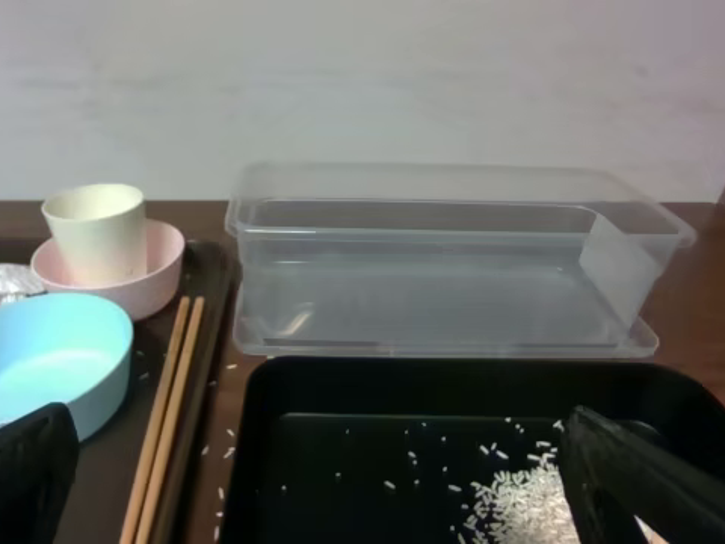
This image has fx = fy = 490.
From where the picture was taken, the surface at (595,514) is about 89 mm away.
Looking through the camera, the surface at (375,50) is about 541 mm away.
The image puts the surface at (441,157) at a depth of 616 mm.
The depth of the surface at (171,151) is 569 mm.
Relative to the camera, the surface at (660,416) sits at a depth of 325 mm.
